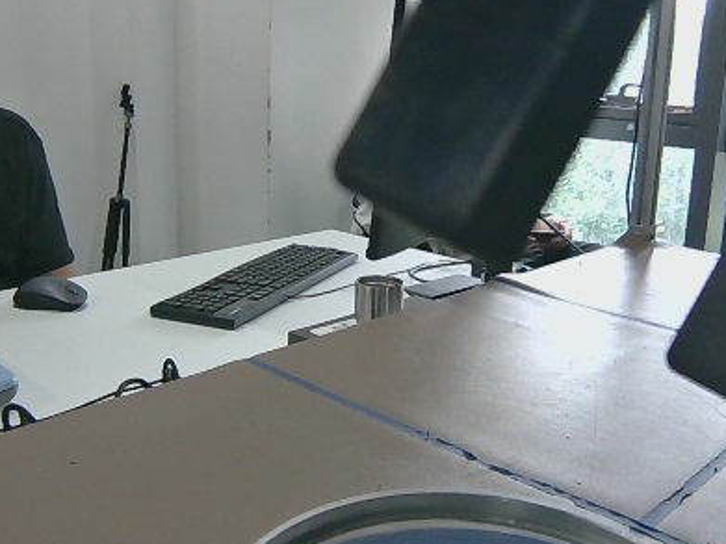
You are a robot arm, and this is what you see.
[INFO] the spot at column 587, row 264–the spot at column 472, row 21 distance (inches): 44
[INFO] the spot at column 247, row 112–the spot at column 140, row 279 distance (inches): 45
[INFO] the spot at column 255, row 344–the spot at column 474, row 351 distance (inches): 15
